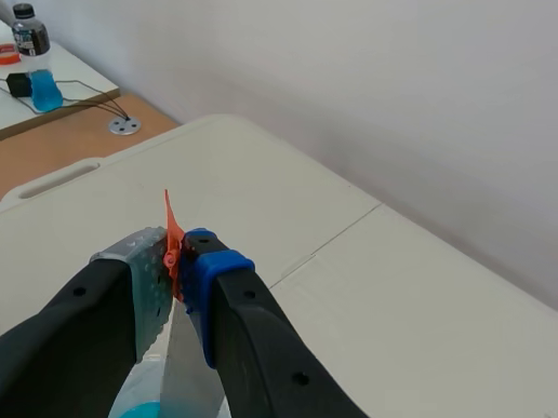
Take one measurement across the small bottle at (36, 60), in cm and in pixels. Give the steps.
Real size ~ 22.4 cm
Edge pixels: (23, 4), (49, 110)
Apparent size = sqrt((49 - 23)**2 + (110 - 4)**2) = 109 px
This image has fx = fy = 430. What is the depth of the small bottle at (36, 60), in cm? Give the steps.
Depth = focal length * real size / apparent size = 430 * 22.4 / 109 = 88.4 cm
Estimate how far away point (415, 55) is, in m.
0.515
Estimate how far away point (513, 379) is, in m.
0.349
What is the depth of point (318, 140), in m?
0.697
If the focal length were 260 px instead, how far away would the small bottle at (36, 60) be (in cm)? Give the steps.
Depth = focal length * real size / apparent size = 260 * 22.4 / 109 = 53.4 cm
